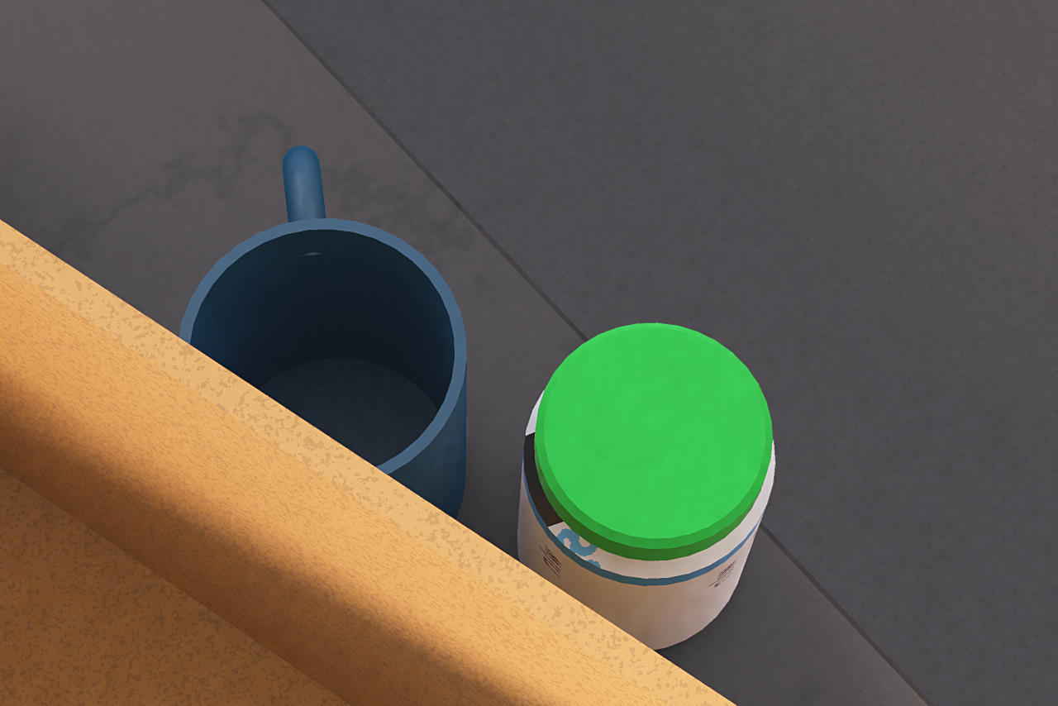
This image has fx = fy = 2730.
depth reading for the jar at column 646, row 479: 0.664m
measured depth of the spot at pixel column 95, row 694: 0.744m
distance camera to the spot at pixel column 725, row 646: 0.756m
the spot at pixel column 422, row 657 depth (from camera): 0.631m
